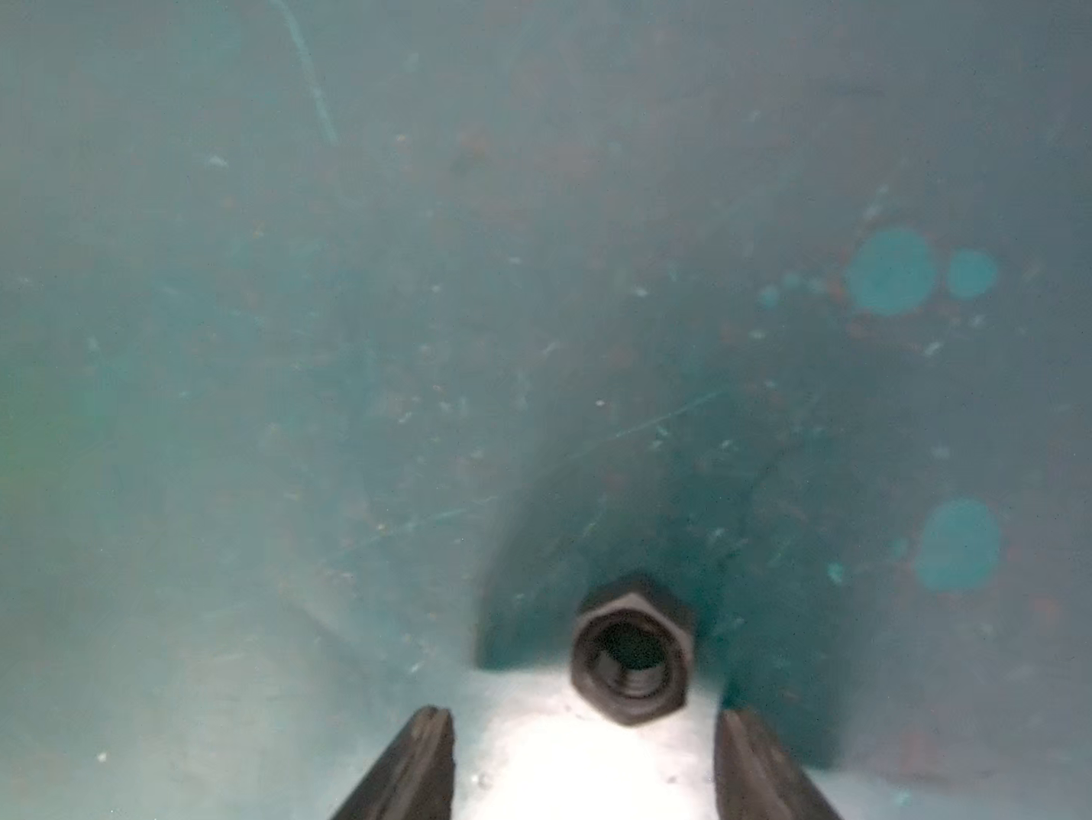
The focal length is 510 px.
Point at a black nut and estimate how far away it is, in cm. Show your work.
Location: (631, 663)
Endpoints: (621, 723), (646, 575)
Size in pixels = √((646 - 621)² + (723 - 575)²) = 150 px
Real size ≈ 2.7 cm
Depth = focal length · real size / size in pixels = 510 · 2.7 / 150 = 9.2 cm
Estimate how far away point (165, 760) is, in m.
0.130
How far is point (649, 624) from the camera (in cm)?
9.5
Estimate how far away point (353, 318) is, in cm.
10.7
